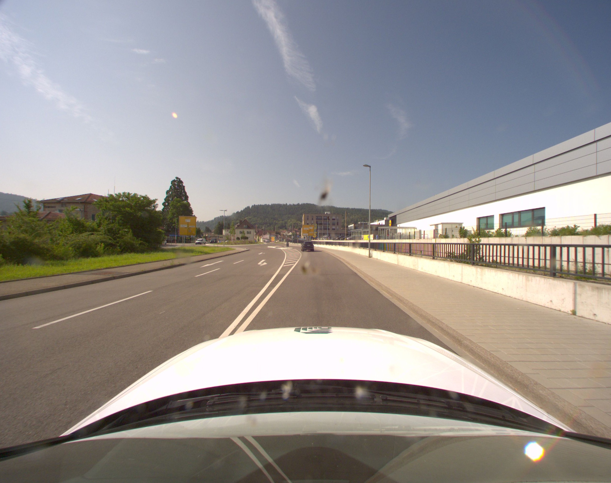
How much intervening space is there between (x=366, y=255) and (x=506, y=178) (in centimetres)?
1494

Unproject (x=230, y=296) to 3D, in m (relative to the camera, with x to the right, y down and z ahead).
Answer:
(-2.27, 1.58, 6.51)

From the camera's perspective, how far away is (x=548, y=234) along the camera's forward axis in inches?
560

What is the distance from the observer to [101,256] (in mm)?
15801

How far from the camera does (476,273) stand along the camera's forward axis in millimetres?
6929

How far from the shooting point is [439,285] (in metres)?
7.25

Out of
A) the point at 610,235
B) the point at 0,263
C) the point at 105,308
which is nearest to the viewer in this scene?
the point at 105,308

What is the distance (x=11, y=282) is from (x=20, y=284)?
0.54 m

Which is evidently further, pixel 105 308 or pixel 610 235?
pixel 610 235

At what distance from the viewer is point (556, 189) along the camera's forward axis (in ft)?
56.5

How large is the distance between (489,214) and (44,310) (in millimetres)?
31804

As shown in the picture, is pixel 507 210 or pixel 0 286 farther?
pixel 507 210

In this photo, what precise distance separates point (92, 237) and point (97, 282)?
10.2 meters

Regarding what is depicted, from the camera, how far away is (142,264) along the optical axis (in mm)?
14569

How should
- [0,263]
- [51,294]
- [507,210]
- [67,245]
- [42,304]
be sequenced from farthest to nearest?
[507,210] > [67,245] > [0,263] > [51,294] > [42,304]

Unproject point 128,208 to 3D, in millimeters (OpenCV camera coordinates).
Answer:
(-20197, -3461, 25409)

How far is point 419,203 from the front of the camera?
135 ft

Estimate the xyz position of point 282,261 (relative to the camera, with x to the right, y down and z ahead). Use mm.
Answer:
(-2112, 1646, 17820)

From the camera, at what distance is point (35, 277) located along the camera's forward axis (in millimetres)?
8940

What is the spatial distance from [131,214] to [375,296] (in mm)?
27392

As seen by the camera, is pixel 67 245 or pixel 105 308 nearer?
pixel 105 308

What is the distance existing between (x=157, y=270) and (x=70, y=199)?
52.8 metres

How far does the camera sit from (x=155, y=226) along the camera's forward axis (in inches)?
1112
